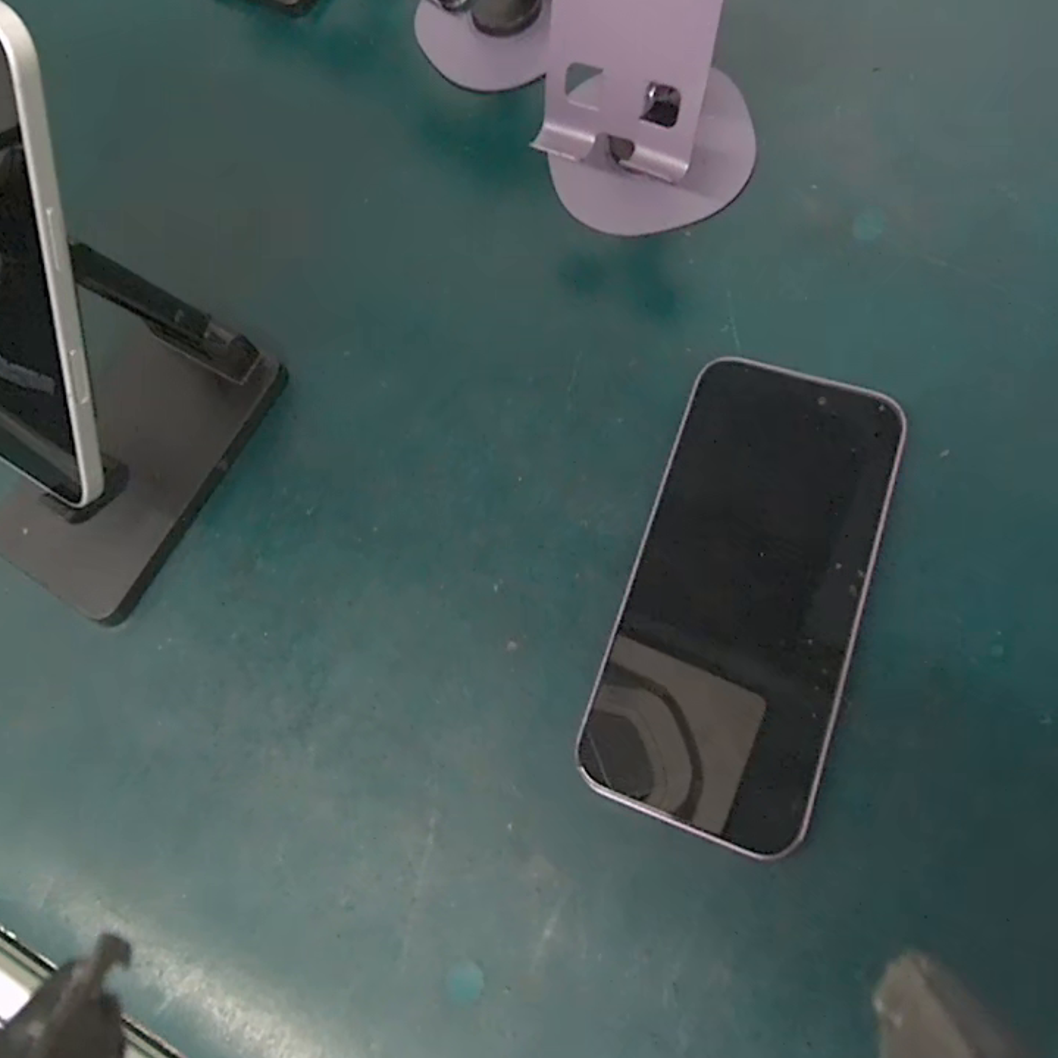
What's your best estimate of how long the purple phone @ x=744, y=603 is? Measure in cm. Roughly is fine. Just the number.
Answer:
15
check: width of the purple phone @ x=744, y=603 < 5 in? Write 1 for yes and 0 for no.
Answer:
1
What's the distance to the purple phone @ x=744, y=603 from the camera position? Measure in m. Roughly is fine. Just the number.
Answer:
0.32
